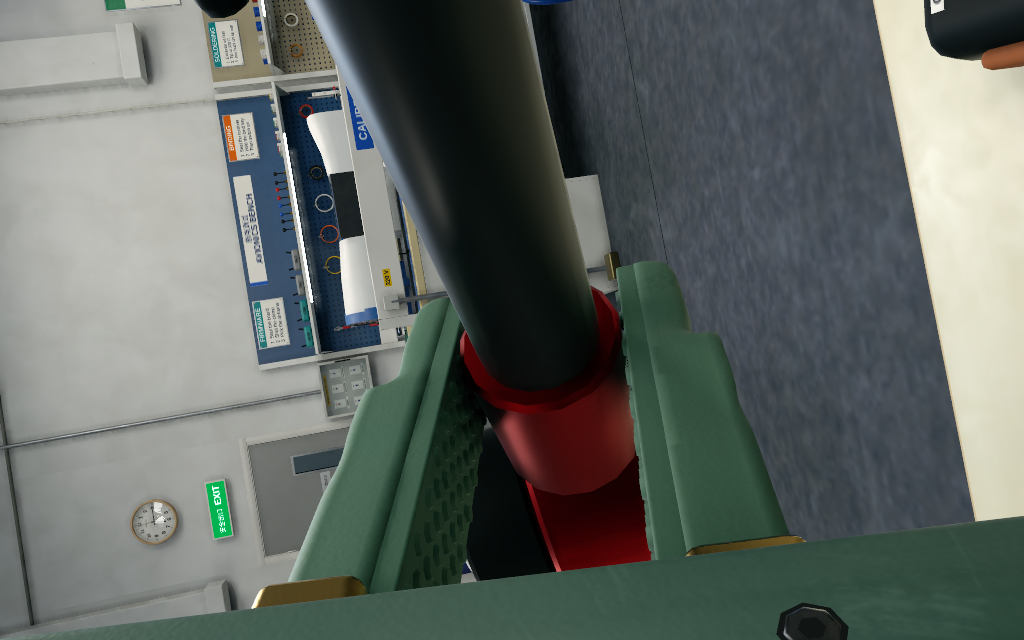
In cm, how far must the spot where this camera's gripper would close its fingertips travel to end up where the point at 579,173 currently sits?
342.2

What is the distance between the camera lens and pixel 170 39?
5557mm

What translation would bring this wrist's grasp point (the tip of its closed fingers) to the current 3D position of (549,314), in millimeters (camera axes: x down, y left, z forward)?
(-2, 2, -44)

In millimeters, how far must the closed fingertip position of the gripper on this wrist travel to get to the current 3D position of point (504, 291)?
51

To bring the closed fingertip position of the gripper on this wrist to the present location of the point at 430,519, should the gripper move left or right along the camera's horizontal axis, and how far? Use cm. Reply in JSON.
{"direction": "left", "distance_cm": 1.8}

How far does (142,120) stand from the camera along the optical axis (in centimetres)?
548.8

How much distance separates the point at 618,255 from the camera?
10.308 ft

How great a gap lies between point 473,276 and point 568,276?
0.01 meters

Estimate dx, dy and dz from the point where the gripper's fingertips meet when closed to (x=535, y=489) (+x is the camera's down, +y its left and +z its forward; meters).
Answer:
(0.033, 0.003, 0.002)

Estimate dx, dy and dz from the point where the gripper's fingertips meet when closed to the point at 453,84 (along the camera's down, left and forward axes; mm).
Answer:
(-24, 13, -76)

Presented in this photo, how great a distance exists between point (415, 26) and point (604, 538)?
11.2cm

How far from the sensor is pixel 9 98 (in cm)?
535.6

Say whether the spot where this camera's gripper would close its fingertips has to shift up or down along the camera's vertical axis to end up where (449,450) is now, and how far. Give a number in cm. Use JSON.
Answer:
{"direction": "down", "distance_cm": 1.9}

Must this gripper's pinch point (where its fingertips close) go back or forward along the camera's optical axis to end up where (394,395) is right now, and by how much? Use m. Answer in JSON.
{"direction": "back", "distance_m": 0.032}

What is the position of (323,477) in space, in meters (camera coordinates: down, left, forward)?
(1.124, 1.345, 5.530)

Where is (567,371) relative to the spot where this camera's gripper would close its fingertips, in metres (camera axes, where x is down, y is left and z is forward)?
(0.007, -0.001, -0.031)

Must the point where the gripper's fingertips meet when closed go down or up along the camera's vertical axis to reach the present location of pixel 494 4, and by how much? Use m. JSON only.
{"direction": "up", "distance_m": 0.031}

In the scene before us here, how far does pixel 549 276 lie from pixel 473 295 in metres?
0.01

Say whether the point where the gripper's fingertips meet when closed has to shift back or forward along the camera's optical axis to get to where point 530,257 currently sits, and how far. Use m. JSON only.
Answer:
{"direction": "back", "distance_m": 0.054}

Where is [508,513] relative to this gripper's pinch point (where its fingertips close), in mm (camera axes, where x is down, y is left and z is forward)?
(39, 8, 6)
